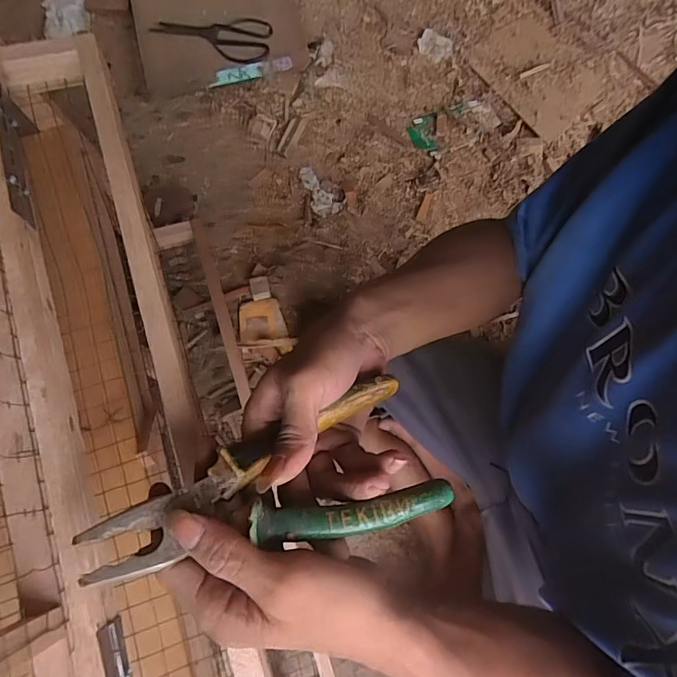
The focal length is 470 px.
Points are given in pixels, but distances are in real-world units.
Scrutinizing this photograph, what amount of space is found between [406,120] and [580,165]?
568 mm

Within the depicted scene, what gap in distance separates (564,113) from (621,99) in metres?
0.116

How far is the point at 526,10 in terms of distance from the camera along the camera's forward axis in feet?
2.894

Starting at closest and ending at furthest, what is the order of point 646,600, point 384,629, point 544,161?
point 384,629 < point 646,600 < point 544,161

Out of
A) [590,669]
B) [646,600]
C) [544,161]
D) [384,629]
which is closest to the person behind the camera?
[384,629]

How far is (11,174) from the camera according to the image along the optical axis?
12.84 inches

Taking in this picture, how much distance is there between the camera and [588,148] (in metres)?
0.332

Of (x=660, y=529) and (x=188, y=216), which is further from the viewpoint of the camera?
(x=188, y=216)

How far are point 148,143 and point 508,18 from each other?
695mm

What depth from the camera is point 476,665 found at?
0.257 meters

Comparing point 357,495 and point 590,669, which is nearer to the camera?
point 357,495

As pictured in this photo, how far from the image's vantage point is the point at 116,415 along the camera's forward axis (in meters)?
0.337

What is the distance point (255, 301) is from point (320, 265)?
121 mm

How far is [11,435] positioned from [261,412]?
5.70 inches

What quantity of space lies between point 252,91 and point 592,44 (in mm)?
620

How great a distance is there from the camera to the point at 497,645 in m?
0.272

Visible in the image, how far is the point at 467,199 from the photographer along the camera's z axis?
2.629 ft

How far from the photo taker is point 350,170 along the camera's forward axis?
0.806m

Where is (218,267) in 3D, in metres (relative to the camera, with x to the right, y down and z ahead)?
(-0.198, -0.117, 0.778)

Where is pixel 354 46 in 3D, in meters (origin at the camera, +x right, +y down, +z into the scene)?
(0.029, -0.537, 0.868)

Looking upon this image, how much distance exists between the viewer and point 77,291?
0.358 m

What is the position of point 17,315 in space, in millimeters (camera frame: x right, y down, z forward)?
(-198, -14, 291)

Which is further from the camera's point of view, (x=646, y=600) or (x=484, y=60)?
(x=484, y=60)
